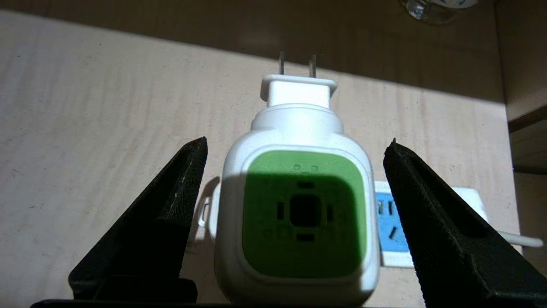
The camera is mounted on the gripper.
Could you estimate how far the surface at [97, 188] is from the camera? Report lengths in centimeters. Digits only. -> 18.8
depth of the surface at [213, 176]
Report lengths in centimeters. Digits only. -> 19.7
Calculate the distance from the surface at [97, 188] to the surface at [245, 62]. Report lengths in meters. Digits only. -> 0.143
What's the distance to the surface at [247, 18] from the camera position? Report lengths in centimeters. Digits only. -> 24.1
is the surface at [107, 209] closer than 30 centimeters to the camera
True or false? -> True.
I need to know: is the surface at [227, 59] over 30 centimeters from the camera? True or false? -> False.
